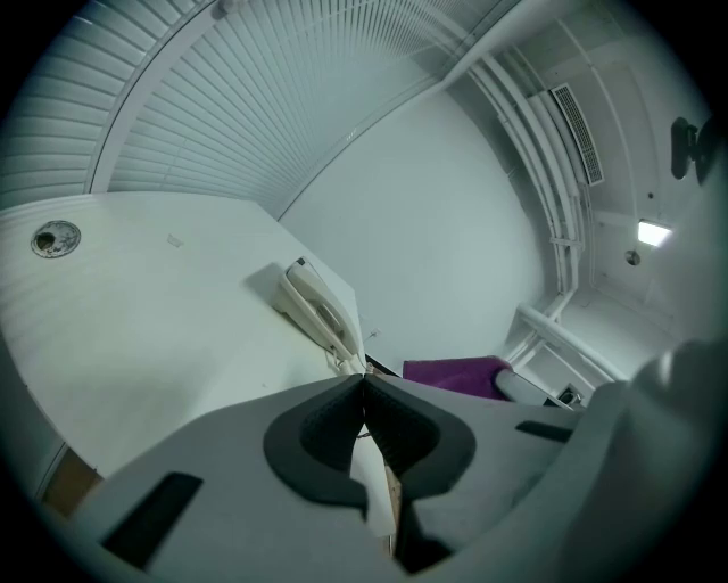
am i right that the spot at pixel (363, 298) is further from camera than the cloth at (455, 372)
Yep

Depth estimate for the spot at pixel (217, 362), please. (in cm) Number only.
15.3

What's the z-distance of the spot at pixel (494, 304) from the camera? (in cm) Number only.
190.5

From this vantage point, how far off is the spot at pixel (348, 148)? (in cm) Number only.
105.4

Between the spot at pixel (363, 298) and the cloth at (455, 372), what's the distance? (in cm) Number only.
151.7

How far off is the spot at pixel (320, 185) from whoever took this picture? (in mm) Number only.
1143

